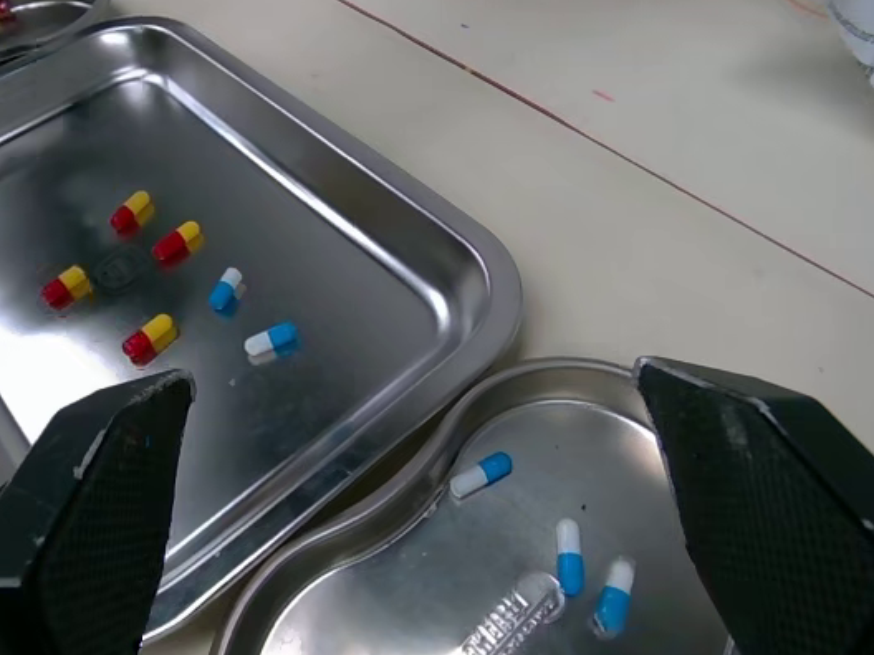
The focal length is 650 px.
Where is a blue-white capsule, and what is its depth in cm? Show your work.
Position in the image: (570, 545)
Edge pixels: (570, 520), (570, 596)
Size in pixels = 596 − 520 = 76 px
Actual size ≈ 2.3 cm
Depth = focal length × actual size ÷ size in pixels = 650 × 2.3 ÷ 76 = 19.7 cm
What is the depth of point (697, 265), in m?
0.260
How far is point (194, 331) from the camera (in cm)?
26.5
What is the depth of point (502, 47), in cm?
35.7
